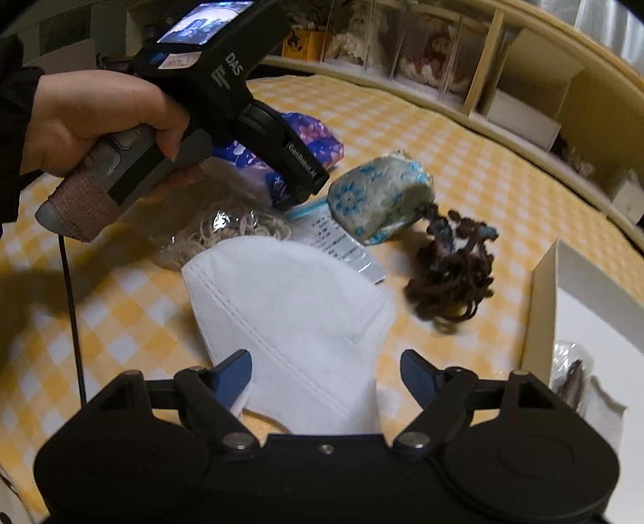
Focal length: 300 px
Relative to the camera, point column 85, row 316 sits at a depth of 167 mm.
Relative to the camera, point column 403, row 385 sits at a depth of 188 mm.
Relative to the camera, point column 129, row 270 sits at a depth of 198 mm.
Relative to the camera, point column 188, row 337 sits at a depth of 178 mm.
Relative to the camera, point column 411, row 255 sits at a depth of 264 mm.
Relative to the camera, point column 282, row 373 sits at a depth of 153 mm.
